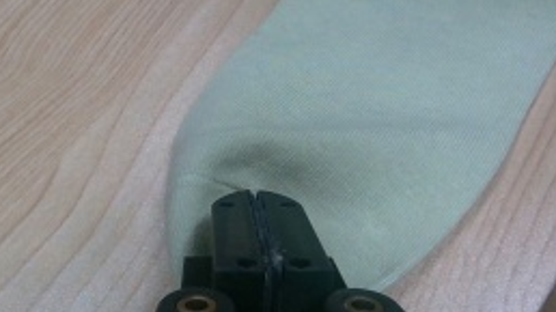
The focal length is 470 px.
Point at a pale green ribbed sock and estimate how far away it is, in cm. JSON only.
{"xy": [356, 115], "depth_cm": 11.2}
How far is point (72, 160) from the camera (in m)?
0.133
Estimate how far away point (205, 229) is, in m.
0.102
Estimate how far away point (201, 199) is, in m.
0.105
